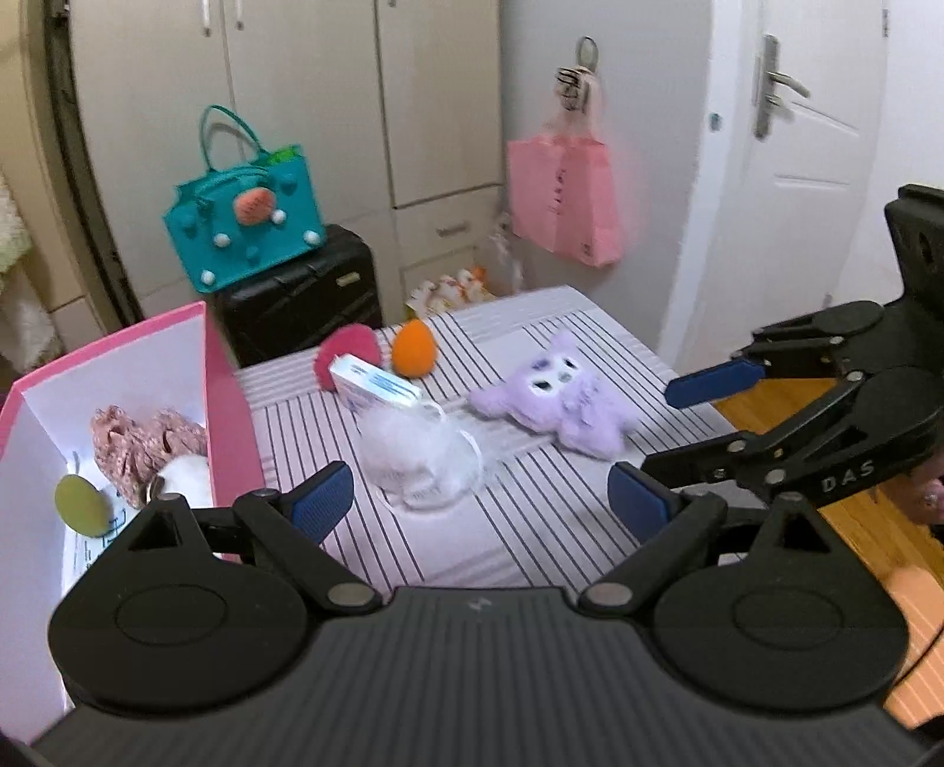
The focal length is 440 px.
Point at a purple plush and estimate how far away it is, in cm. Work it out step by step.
Position in the image: (559, 395)
Edge pixels: (520, 368), (599, 458)
Size in the image = √((599 − 520)² + (458 − 368)²) = 120 px
True size ≈ 8.6 cm
Distance = focal length × true size / size in the image = 440 × 8.6 / 120 = 31.5 cm
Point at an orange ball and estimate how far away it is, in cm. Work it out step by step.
Position in the image: (414, 344)
Edge pixels: (391, 348), (436, 348)
Size in the image = 436 − 391 = 45 px
True size ≈ 3.7 cm
Distance = focal length × true size / size in the image = 440 × 3.7 / 45 = 36.2 cm
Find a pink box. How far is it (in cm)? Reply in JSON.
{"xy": [169, 360], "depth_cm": 27.2}
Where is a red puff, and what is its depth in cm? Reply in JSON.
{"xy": [352, 339], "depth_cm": 34.6}
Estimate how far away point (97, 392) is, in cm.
24.8
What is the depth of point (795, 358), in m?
0.176
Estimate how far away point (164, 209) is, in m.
0.725
